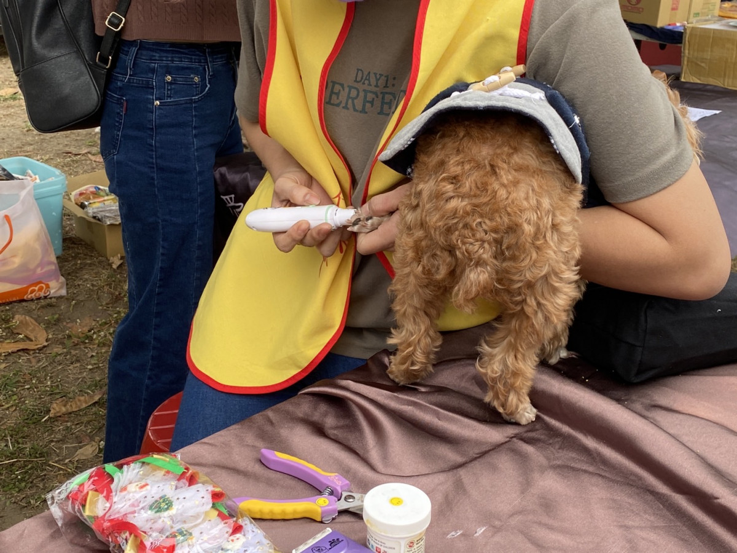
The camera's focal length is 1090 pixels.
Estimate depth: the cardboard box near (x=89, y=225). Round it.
3.0 m

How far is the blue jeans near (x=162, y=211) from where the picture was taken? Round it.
1.8 m

